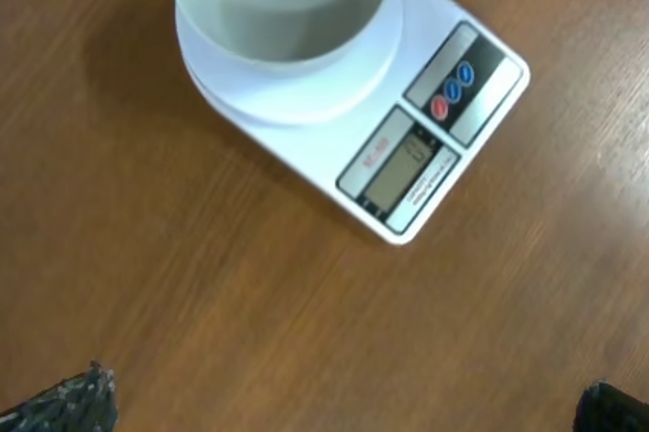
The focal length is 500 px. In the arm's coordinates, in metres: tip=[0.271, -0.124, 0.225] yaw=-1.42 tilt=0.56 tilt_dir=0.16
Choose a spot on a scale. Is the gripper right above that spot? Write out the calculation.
Scale: pixel (377, 122)
Where the gripper would land: (354, 318)
Error right in the picture ~ 0.014 m
Error up in the picture ~ 0.126 m
Picture right, in the arm's axes = (cos(yaw), sin(yaw)) = (cos(-1.42), sin(-1.42)) = (0.150, -0.989)
Picture up, in the arm's axes = (-sin(yaw), cos(yaw)) = (0.989, 0.150)
Move = error right * picture right + error up * picture up = 0.014 * (0.150, -0.989) + 0.126 * (0.989, 0.150) = (0.127, 0.005) m
New position = tip + move = (0.271, -0.124) + (0.127, 0.005) = (0.398, -0.119) m
Length of the move = sqrt(0.127**2 + 0.005**2) = 0.127 m
Lined up (within 0.02 m)? 0.127 >= 0.02, so no
